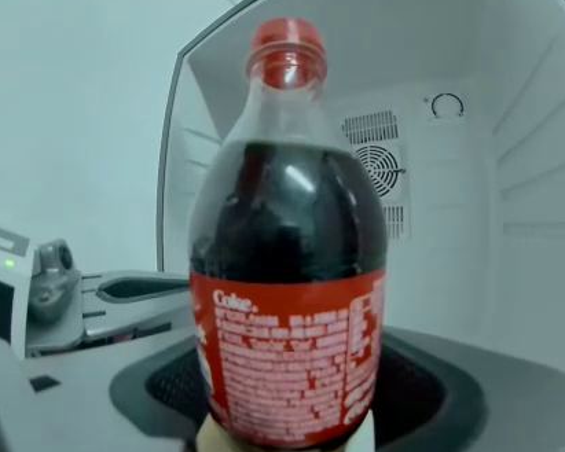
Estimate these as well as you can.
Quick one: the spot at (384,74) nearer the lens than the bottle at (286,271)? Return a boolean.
false
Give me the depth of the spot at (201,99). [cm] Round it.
25 centimetres
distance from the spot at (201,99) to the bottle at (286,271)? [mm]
291 millimetres
